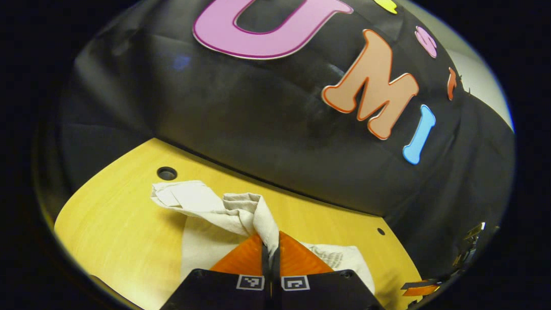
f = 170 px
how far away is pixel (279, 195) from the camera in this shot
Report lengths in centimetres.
47 centimetres.
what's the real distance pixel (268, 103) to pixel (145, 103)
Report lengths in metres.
0.31 metres.
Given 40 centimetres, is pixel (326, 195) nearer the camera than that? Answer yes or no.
No.
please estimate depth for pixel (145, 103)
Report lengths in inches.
11 inches.
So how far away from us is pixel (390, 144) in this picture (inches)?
18 inches.
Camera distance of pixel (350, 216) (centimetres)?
52 centimetres.
